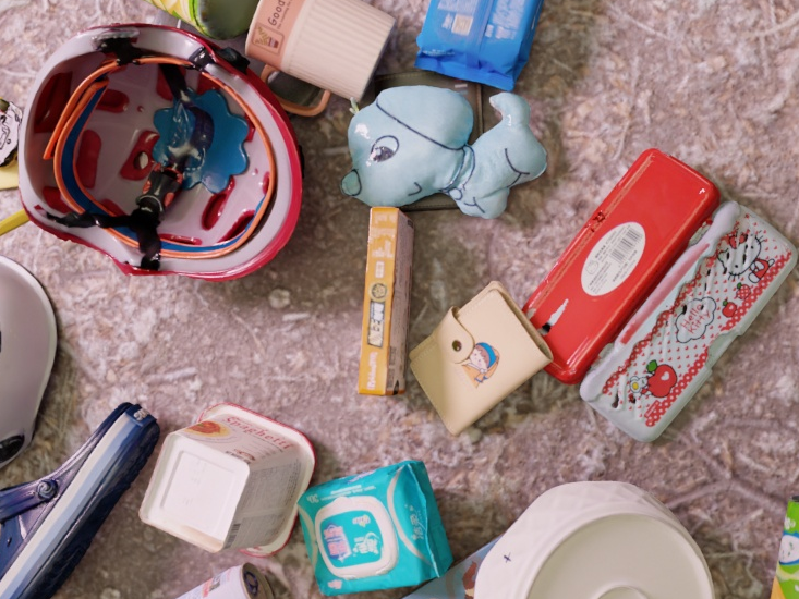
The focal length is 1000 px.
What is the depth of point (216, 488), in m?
0.774
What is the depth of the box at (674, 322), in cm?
80.2
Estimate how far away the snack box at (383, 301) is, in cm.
83.5
